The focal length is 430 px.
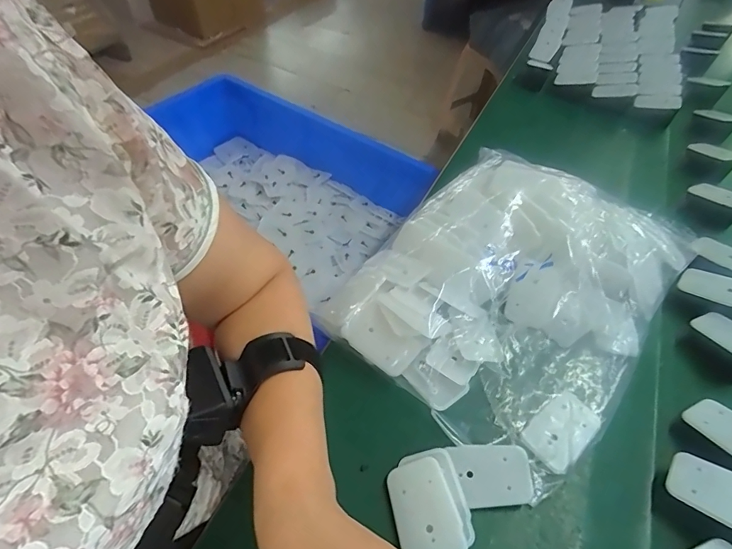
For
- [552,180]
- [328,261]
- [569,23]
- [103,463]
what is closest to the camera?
[103,463]

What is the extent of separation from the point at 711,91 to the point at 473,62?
853 mm

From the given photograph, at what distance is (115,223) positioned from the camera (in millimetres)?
200

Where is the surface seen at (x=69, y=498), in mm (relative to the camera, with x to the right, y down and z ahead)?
(-121, 92, 188)

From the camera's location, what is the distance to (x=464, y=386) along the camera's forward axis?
0.37 m

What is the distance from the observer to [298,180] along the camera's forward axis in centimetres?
86.0

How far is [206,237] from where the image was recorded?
276mm

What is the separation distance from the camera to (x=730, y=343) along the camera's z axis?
378mm

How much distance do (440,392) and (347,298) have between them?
0.391 ft

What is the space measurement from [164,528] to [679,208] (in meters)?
0.70

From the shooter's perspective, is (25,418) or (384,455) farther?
(384,455)

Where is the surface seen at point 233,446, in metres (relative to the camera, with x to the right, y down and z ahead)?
(-0.115, 0.152, 0.390)

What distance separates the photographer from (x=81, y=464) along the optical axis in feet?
0.63

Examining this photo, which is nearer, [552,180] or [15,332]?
[15,332]

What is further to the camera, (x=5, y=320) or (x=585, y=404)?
(x=585, y=404)

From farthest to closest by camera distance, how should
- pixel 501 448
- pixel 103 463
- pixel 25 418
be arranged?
pixel 501 448
pixel 103 463
pixel 25 418

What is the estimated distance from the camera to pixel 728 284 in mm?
412

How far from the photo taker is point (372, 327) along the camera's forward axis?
1.286ft

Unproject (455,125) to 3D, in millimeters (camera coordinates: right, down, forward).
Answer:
(368, -600, 1707)

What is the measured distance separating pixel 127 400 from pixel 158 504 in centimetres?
7.3

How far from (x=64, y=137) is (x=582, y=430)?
1.266ft

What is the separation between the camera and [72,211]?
0.19m
